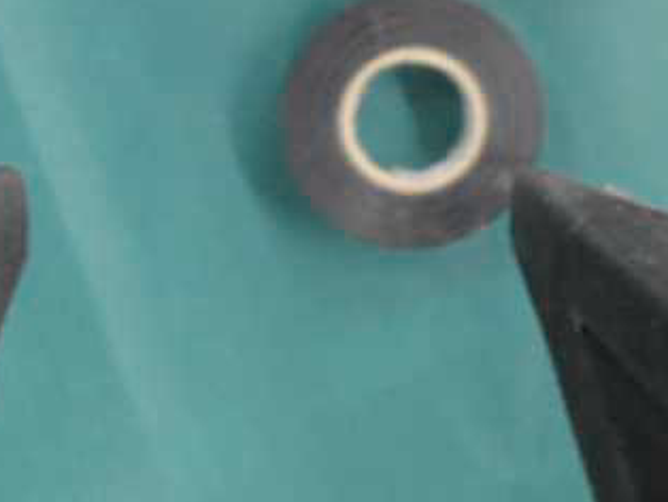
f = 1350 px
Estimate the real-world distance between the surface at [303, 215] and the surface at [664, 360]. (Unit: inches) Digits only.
9.8

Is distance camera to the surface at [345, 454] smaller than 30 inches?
Yes

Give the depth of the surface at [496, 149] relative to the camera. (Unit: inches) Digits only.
13.7

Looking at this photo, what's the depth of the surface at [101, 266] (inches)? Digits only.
14.4

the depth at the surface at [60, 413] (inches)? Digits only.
14.6

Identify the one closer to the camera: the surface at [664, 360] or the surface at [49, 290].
surface at [664, 360]

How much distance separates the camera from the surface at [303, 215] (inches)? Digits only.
14.4

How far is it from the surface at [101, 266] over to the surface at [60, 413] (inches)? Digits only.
1.7

